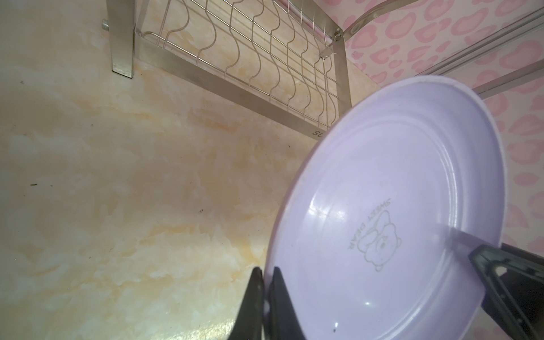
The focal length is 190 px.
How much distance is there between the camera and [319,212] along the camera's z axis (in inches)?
4.19

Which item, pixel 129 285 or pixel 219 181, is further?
pixel 219 181

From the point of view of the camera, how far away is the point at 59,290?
0.537ft

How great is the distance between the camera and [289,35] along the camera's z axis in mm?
440

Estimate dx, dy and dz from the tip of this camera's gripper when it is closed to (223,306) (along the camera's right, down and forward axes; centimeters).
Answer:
(-4.9, 10.7, 14.1)

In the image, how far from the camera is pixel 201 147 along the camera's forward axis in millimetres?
264

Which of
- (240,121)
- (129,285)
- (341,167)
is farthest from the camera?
(240,121)

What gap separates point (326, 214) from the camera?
0.362ft

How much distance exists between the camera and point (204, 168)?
0.853ft

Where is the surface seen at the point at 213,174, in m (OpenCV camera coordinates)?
(-0.071, 0.005, 0.265)

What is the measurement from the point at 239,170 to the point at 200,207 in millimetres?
77

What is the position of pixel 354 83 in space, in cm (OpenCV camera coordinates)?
(28.1, -25.2, 59.0)

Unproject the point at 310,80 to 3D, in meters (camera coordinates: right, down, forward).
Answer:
(0.109, -0.199, 0.449)

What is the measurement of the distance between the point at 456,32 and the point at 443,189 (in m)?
0.700

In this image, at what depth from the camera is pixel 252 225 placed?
282mm

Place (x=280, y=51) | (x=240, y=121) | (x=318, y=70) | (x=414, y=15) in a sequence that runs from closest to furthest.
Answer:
(x=240, y=121), (x=280, y=51), (x=318, y=70), (x=414, y=15)

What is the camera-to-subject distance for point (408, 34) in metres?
0.560

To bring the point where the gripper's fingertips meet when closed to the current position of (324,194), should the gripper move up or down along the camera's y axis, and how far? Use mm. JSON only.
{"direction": "up", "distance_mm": 38}

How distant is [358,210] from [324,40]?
1.720ft

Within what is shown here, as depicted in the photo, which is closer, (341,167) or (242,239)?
(341,167)

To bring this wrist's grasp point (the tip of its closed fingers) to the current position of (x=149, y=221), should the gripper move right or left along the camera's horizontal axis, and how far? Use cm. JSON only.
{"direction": "left", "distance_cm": 12.7}

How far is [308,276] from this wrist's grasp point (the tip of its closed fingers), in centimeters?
3.1

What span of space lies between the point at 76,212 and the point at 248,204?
0.187 metres

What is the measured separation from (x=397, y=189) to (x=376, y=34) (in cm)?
62.3

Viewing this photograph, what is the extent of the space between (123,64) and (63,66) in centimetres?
5.5

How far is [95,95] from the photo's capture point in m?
0.209

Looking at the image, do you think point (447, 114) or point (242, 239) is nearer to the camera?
point (447, 114)
